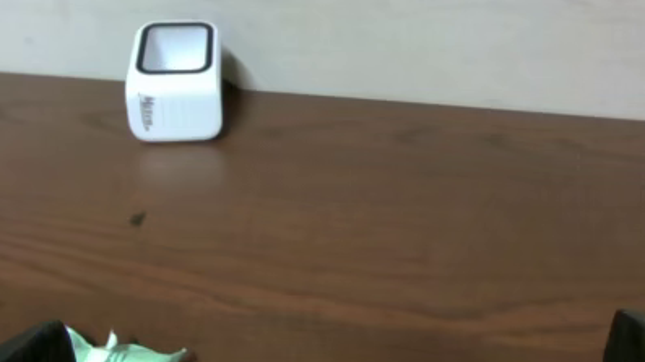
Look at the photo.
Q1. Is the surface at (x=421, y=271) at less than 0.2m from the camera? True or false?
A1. false

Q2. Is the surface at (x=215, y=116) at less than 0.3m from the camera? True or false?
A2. false

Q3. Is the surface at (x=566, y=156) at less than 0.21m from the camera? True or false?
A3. false

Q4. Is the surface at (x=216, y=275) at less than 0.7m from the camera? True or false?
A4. true

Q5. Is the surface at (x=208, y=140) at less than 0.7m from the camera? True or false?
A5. true

